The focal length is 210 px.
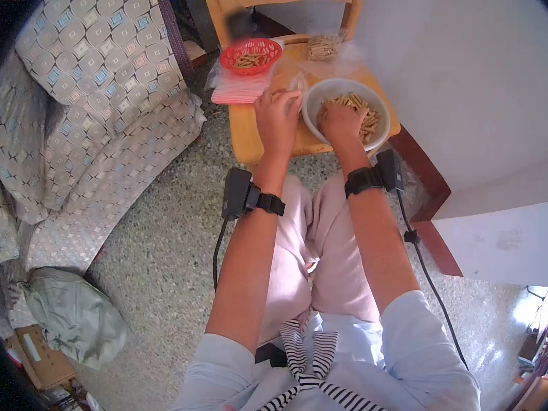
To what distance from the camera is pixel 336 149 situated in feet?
1.132

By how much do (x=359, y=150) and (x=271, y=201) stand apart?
0.174 metres

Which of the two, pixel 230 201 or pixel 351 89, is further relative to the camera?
pixel 351 89

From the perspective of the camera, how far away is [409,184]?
871 mm

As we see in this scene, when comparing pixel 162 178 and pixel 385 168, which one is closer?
pixel 385 168

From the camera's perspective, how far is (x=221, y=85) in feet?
1.577

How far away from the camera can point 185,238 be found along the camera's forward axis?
89.9cm

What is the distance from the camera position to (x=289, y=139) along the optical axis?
337 millimetres

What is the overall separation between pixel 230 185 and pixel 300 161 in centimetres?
67.3

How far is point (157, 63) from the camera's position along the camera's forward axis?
0.408 metres

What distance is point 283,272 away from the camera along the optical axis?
369mm

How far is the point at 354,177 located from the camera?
0.314 meters

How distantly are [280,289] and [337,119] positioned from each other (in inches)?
13.11

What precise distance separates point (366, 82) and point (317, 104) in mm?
183

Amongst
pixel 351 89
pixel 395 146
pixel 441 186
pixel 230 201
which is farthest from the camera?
pixel 395 146

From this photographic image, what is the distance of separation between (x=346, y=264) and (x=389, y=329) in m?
0.175

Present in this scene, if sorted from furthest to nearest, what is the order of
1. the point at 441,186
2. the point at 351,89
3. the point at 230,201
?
the point at 441,186, the point at 351,89, the point at 230,201

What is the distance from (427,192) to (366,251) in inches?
30.15

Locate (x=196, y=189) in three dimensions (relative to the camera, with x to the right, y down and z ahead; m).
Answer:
(-0.363, -0.075, 0.934)

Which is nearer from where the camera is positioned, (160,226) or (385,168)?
(385,168)

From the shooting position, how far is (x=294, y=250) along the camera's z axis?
37.6 centimetres

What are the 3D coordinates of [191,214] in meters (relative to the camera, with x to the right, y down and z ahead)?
(-0.378, 0.040, 0.911)

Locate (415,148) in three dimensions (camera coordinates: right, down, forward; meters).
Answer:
(0.647, -0.266, 0.786)
